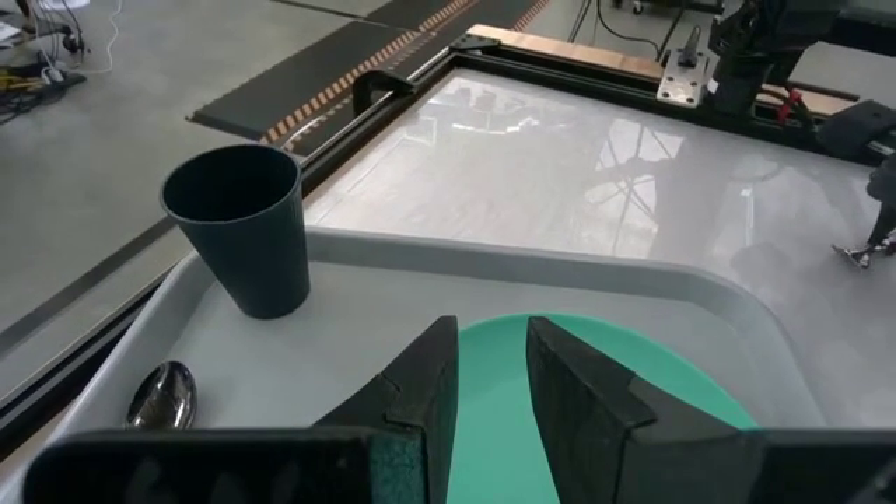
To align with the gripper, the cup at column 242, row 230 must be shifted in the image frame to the right.
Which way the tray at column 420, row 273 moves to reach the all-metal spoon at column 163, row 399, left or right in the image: left.
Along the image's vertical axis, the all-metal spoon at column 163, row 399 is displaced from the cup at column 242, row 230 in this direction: down.
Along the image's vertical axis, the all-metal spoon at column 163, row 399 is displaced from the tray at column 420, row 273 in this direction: down.
